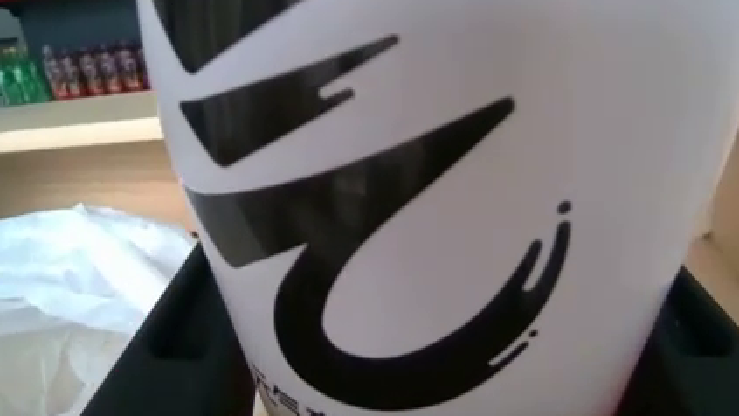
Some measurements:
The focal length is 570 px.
At what distance from the camera does the sleeve at x=407, y=121 appear?
55mm.
The spot at pixel x=208, y=336 — depth?
86mm.
Estimate the distance that separates the spot at pixel x=6, y=289 and the sleeve at x=407, y=121.
398mm.
Give me the depth of the spot at pixel x=486, y=332.
67mm.
Camera-to-spot at pixel x=60, y=79 range?
1755mm.
which is nearer, the spot at pixel x=205, y=406 or the spot at pixel x=27, y=343
The spot at pixel x=205, y=406.
For this image, is the spot at pixel x=290, y=395 less than 51mm away from the camera? Yes or no?
No.
what depth is the spot at pixel x=6, y=289 at
369mm.
